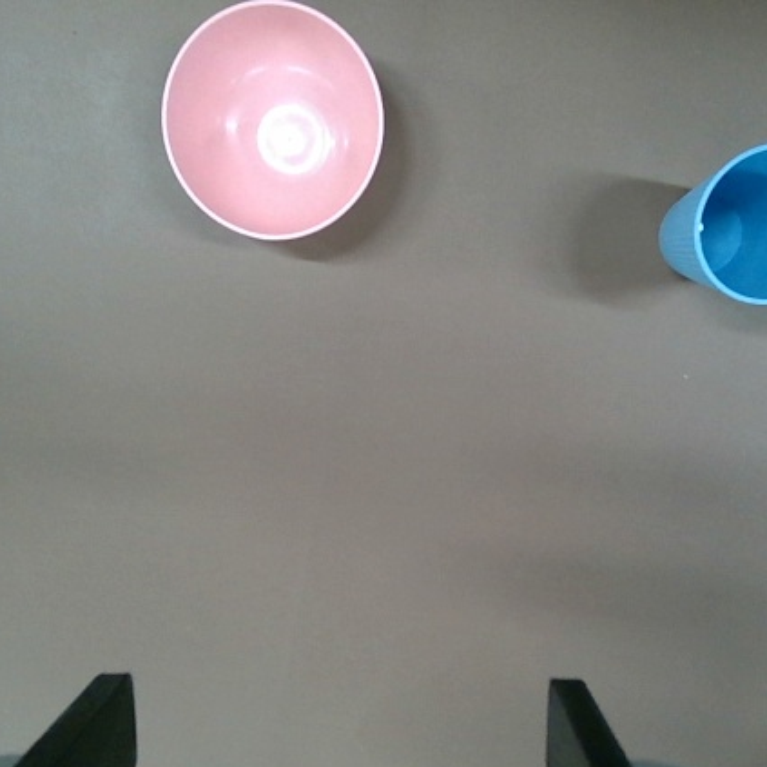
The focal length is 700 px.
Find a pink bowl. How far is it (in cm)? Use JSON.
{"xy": [271, 113], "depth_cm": 46.7}
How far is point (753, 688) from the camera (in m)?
0.541
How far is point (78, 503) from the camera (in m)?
0.541
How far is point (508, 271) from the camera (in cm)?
48.5
